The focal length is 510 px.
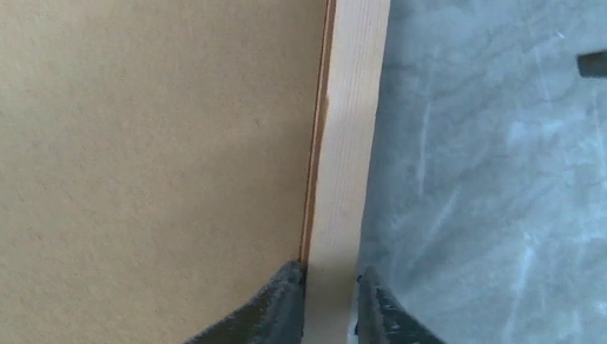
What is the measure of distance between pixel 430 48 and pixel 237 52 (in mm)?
61

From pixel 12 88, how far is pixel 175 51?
0.128 ft

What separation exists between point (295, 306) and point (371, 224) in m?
0.066

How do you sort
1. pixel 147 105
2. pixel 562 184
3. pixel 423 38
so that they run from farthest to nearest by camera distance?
pixel 562 184 > pixel 423 38 > pixel 147 105

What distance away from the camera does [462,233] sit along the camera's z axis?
17.4cm

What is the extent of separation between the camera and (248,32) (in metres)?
0.138

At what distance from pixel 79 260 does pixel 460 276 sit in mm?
122

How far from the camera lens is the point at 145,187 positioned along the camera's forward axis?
0.140 meters

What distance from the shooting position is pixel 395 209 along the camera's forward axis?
0.167 meters

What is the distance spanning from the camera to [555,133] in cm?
17.4

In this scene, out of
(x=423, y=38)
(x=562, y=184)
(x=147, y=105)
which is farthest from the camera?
(x=562, y=184)

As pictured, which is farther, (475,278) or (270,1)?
(475,278)

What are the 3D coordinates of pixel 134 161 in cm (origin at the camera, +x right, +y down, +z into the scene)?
(-4.3, -0.2, 13.8)

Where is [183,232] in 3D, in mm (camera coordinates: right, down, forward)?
(-33, 17, 144)

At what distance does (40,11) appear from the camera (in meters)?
0.128

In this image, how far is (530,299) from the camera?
0.185 m

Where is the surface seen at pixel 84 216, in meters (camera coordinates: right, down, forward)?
(-0.057, 0.012, 0.138)

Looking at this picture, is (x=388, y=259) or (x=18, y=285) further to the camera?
(x=388, y=259)

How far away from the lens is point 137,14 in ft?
0.434

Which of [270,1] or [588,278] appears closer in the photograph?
[270,1]

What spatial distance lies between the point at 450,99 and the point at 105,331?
12.5cm

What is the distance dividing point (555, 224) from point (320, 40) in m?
0.112

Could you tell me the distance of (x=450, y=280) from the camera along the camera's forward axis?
176 mm
